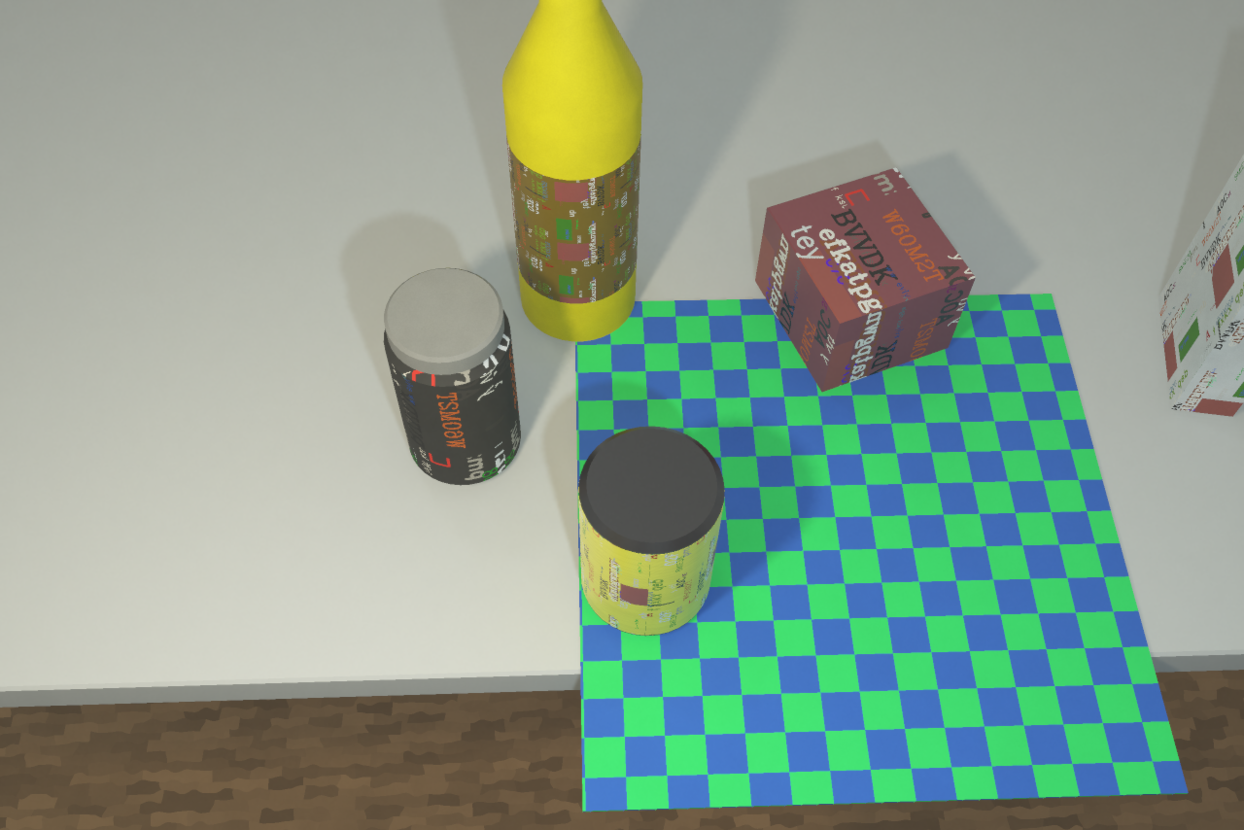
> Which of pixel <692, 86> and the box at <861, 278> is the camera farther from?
pixel <692, 86>
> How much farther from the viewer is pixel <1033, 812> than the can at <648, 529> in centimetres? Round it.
95
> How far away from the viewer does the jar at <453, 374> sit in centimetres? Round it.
67
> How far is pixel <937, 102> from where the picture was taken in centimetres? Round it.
95
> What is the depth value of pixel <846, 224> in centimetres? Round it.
78
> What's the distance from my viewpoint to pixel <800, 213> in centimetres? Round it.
79
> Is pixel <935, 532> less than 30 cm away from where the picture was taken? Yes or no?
no
